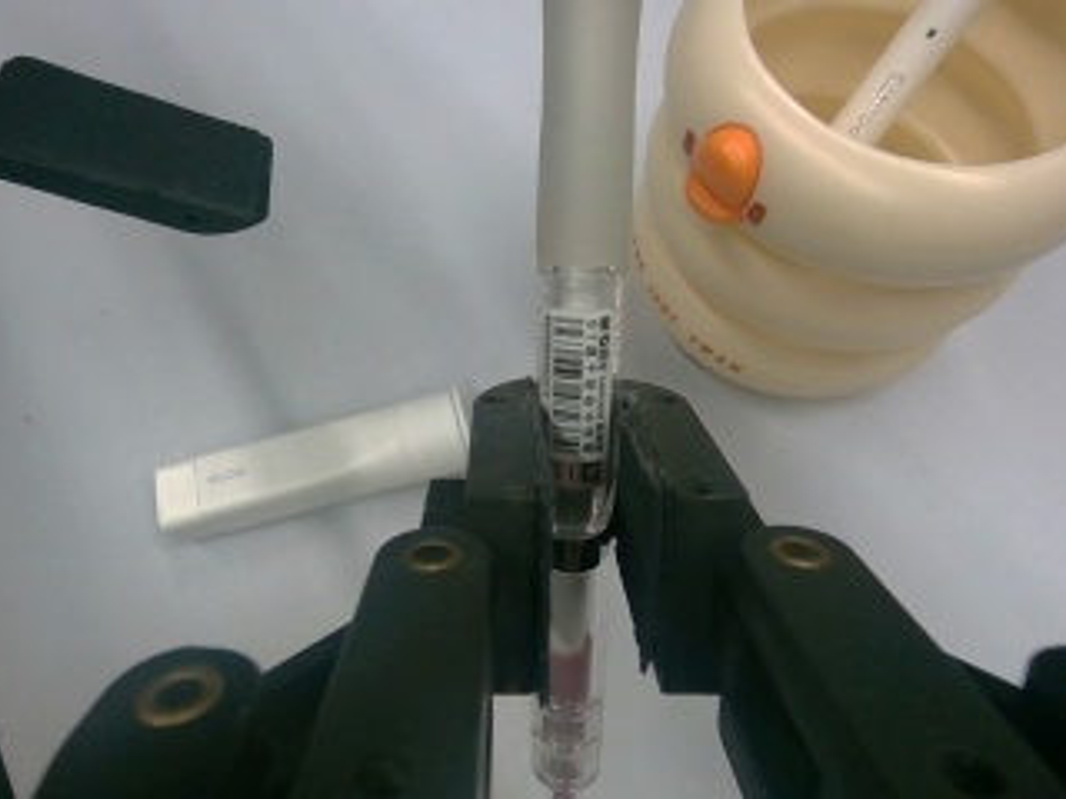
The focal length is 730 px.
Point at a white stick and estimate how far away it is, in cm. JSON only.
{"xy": [308, 467], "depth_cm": 19.9}
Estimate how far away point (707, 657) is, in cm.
7.6
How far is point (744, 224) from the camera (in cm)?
15.8
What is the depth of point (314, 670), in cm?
6.4
